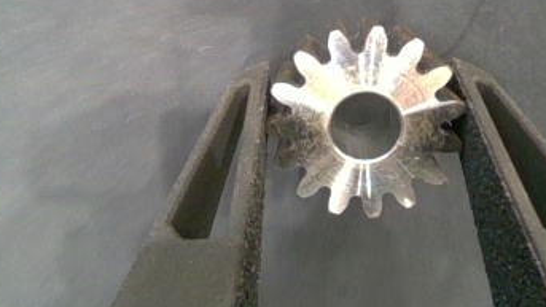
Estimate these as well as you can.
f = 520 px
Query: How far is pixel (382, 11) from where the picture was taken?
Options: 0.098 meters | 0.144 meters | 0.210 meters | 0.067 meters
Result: 0.144 meters
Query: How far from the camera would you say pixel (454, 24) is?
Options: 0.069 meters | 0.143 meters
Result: 0.143 meters
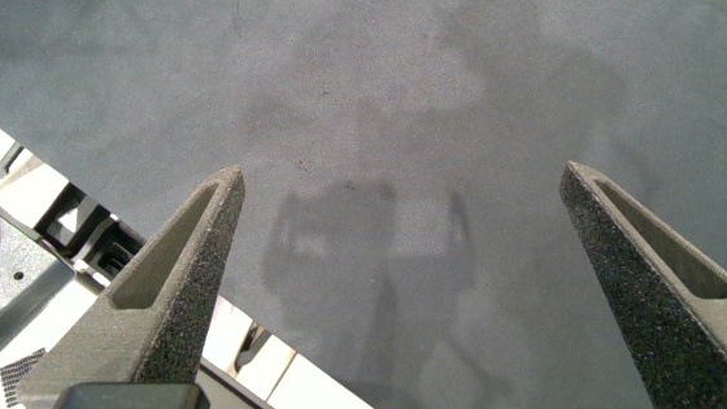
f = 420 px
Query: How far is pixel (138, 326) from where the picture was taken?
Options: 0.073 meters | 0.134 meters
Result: 0.073 meters
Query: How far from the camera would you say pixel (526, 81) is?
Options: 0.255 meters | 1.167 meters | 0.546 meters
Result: 0.255 meters
